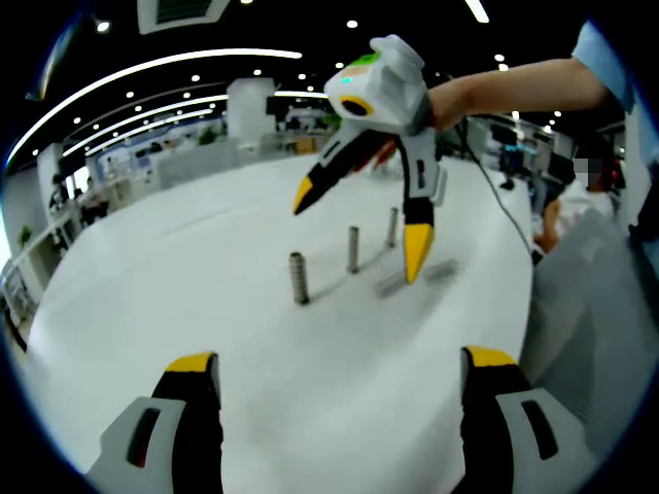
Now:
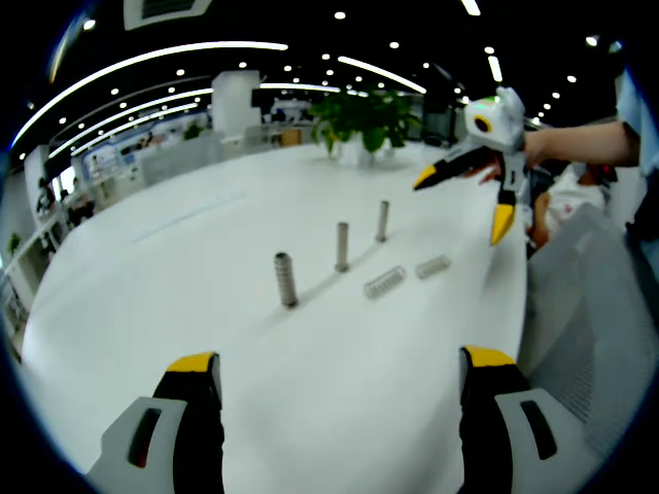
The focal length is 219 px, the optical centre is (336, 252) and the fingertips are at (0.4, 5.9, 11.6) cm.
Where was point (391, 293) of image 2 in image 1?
[399, 295]
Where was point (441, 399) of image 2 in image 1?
[444, 400]
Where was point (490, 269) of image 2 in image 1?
[497, 273]
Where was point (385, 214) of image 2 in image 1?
[395, 220]
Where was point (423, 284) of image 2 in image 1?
[431, 287]
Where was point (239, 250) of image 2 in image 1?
[254, 251]
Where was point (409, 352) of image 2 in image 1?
[414, 350]
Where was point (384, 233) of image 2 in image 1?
[394, 238]
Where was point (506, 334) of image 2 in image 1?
[509, 336]
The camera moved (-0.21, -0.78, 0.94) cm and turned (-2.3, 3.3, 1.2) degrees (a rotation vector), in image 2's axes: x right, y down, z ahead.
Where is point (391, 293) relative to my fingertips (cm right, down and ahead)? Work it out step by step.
Same point in image 1: (399, 295)
Lens distortion: too large to triangulate
Estimated depth ≈ 22.2 cm
Right of the camera ≈ 5.8 cm
Down from the camera ≈ 4.3 cm
From the fingertips = (right, down, depth) − fingertips = (5.8, 4.3, 22.2) − (0.4, 5.9, 11.6) = (5.4, -1.6, 10.6) cm
If I closed now, would that point be between the fingertips? no
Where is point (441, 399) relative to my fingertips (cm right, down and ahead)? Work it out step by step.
Same point in image 1: (444, 400)
Lens distortion: too large to triangulate
Estimated depth ≈ 12.4 cm
Right of the camera ≈ 8.0 cm
Down from the camera ≈ 11.2 cm
From the fingertips = (right, down, depth) − fingertips = (8.0, 11.2, 12.4) − (0.4, 5.9, 11.6) = (7.6, 5.3, 0.8) cm
If I closed now, would that point be between the fingertips? no
